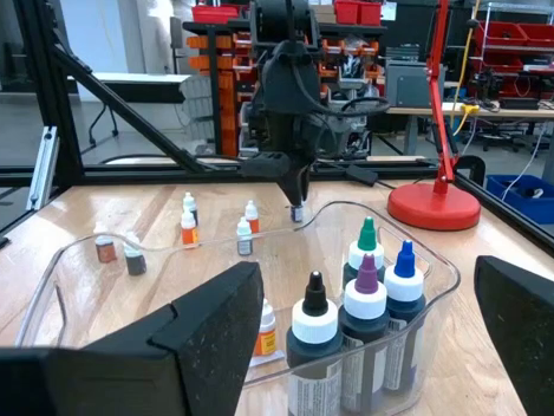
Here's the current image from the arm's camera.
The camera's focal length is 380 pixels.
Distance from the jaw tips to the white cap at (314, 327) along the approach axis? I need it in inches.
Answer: 3.4 in
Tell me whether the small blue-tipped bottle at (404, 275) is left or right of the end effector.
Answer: right
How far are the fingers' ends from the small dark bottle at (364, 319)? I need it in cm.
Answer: 14.7 cm
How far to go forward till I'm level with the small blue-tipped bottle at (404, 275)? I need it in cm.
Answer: 13.7 cm
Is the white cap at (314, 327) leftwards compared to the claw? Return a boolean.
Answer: true
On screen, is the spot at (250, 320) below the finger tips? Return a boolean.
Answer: true
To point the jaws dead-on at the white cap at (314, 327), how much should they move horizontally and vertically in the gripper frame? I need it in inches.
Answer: left 0.9 in; down 3.5 in
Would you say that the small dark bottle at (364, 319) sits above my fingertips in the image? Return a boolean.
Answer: false
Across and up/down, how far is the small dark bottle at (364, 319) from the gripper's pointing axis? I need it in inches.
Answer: right 0.3 in; down 3.9 in
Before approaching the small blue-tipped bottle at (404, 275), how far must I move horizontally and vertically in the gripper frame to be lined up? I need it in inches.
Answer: right 1.5 in; down 3.3 in
